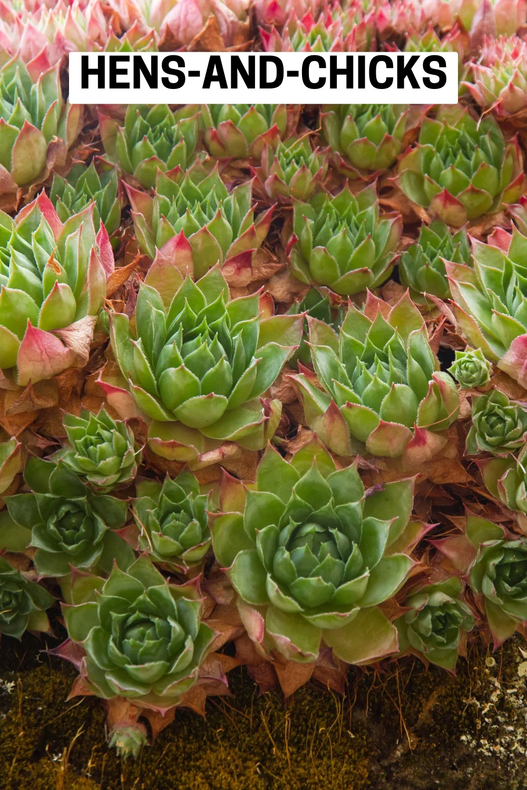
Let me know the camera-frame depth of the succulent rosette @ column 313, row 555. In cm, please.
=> ~41 cm
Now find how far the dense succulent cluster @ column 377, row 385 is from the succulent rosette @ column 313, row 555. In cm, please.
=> ~8 cm
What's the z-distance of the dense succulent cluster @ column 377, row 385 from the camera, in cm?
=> ~44 cm
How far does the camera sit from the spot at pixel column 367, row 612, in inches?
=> ~17 in
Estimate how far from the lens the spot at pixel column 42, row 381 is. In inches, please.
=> ~18 in
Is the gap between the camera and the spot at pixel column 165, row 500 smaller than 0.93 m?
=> yep
